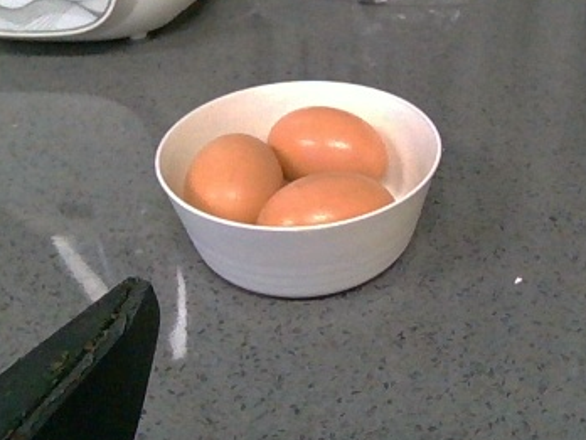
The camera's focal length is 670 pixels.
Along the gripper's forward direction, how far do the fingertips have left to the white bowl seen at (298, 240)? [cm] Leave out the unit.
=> 11.2
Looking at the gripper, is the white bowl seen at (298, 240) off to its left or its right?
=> left
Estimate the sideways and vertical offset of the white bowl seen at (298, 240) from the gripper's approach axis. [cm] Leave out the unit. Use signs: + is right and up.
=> (-3.1, -7.7)
